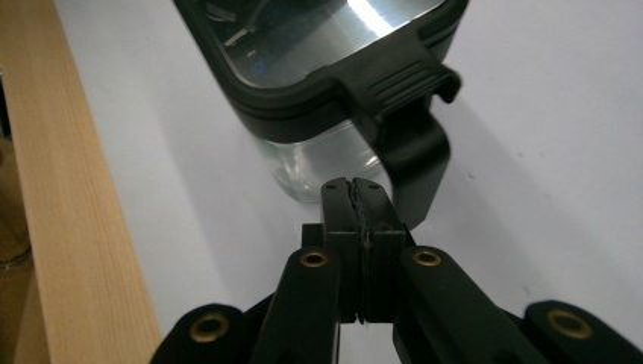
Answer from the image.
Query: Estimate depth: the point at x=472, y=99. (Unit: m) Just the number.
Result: 0.175
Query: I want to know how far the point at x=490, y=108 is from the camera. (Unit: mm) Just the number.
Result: 172
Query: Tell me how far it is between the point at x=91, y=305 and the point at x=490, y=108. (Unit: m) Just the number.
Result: 0.223
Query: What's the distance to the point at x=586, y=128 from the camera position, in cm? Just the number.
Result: 16.4
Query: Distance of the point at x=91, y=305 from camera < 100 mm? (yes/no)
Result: no
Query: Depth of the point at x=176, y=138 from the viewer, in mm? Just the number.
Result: 181
